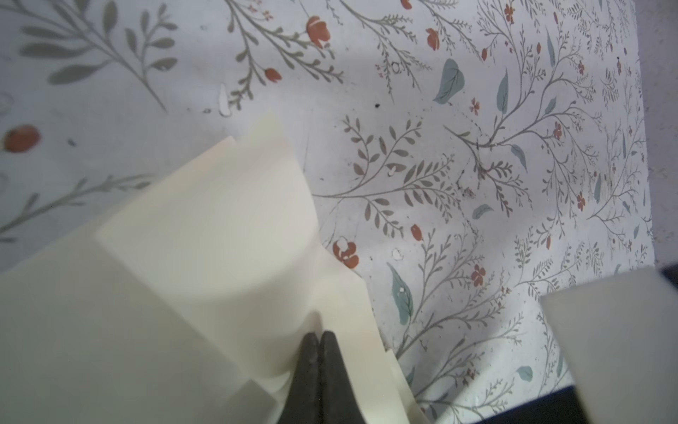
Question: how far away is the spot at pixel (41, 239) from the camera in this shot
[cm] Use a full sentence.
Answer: The camera is separated from the spot at pixel (41, 239) by 6.4 cm.

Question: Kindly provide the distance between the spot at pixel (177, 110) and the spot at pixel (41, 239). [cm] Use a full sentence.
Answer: The distance of the spot at pixel (177, 110) from the spot at pixel (41, 239) is about 5.0 cm.

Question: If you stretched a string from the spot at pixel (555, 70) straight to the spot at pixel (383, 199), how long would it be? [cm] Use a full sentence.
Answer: The distance of the spot at pixel (555, 70) from the spot at pixel (383, 199) is about 23.3 cm.

